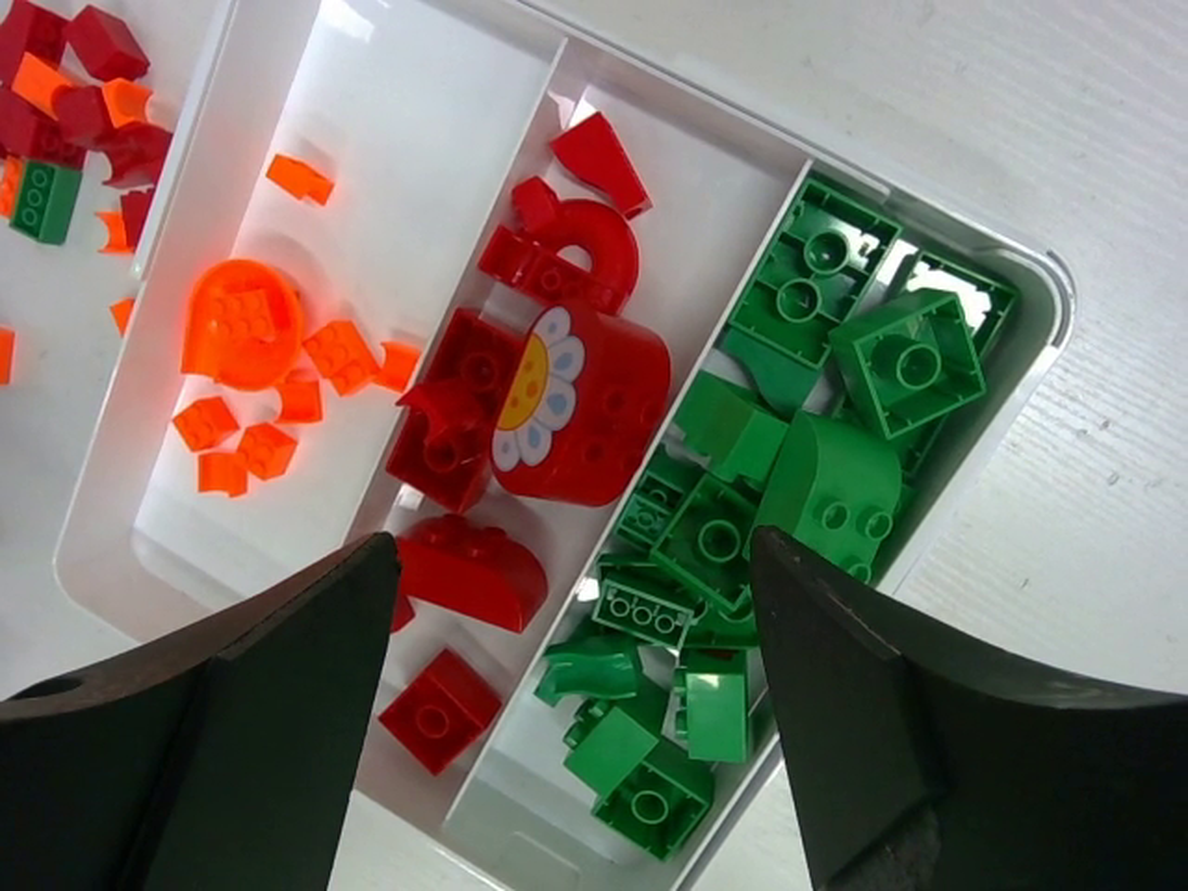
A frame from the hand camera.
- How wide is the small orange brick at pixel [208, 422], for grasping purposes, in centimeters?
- 2.0cm
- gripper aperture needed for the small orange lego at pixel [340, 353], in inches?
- 0.7in
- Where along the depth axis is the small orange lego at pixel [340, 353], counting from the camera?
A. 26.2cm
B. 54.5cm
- A
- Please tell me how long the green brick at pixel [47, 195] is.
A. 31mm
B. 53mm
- A
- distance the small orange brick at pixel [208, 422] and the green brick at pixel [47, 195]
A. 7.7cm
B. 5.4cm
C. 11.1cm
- C
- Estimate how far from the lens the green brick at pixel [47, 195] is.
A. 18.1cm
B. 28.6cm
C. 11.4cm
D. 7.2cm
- B
